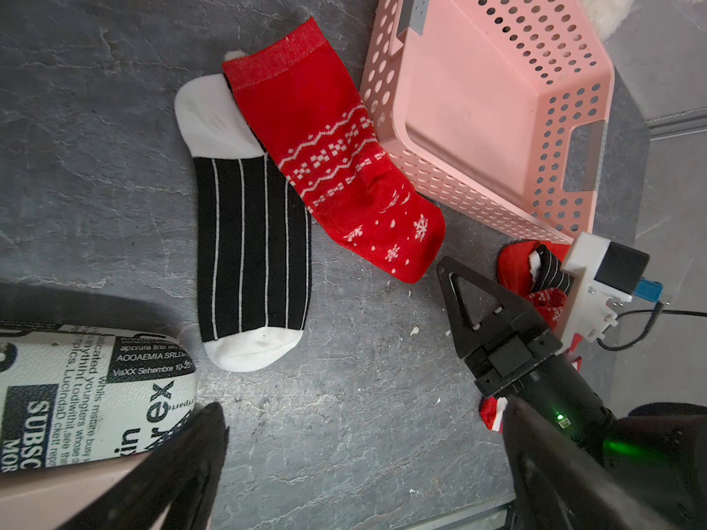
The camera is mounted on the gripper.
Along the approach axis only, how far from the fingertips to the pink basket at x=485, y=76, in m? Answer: 0.328 m
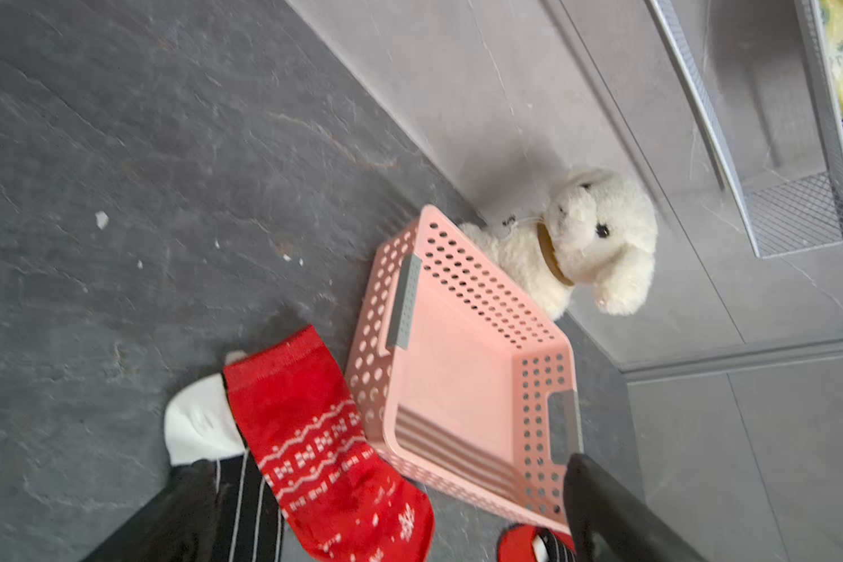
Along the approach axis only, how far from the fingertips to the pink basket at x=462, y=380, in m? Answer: 0.276 m
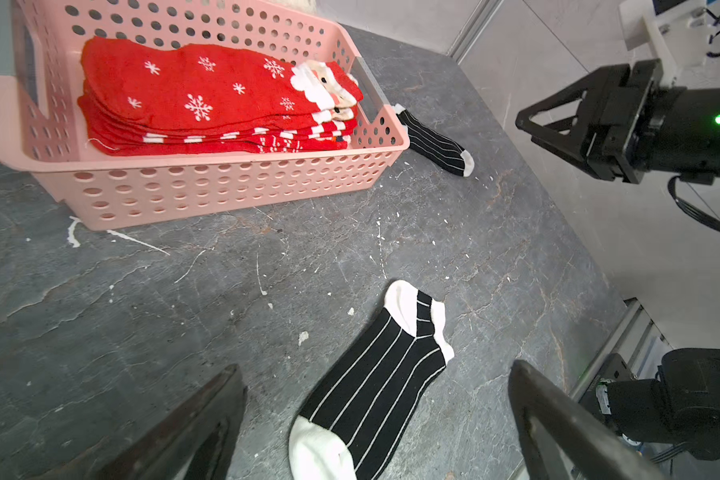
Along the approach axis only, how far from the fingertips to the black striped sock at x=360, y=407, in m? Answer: 0.076 m
